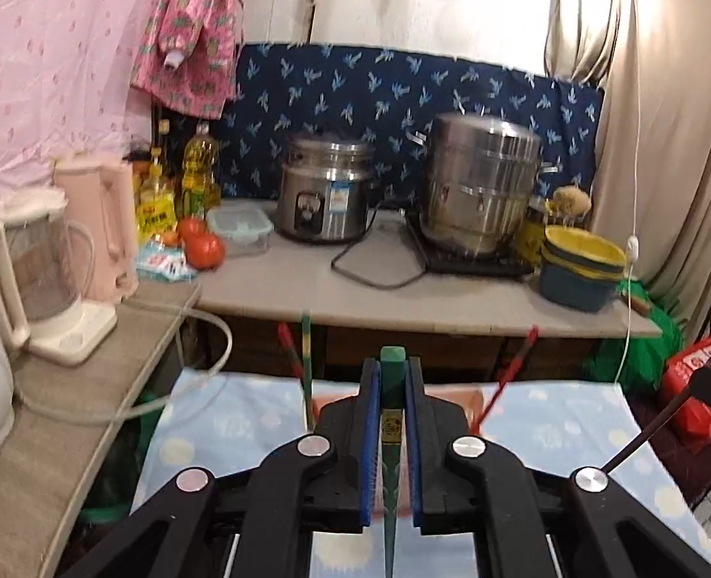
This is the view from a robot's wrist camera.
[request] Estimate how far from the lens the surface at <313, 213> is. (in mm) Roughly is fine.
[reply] 937 millimetres
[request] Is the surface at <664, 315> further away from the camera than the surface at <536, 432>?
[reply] yes
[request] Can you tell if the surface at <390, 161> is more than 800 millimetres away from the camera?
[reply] yes
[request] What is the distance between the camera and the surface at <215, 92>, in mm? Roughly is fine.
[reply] 993 millimetres
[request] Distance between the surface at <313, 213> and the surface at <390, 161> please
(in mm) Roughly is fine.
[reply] 390 millimetres
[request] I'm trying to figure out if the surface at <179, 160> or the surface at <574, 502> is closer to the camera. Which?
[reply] the surface at <574, 502>
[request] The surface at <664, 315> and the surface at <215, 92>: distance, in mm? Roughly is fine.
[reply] 1622 millimetres
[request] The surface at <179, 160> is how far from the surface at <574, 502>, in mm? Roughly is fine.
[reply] 1162 millimetres
